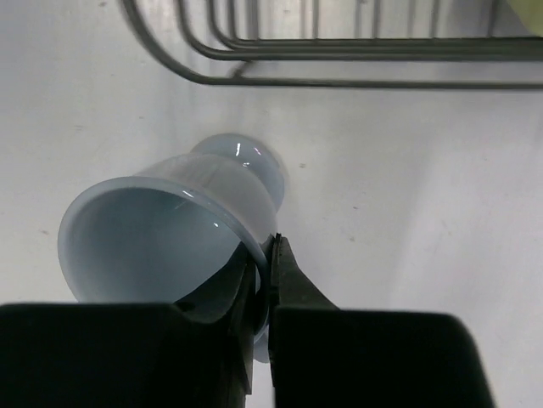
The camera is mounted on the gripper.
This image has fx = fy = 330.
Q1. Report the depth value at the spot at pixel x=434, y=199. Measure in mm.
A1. 226 mm

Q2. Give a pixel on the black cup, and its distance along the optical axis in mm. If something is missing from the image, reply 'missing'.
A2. missing

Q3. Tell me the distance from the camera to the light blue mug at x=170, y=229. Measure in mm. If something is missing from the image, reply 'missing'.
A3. 170 mm

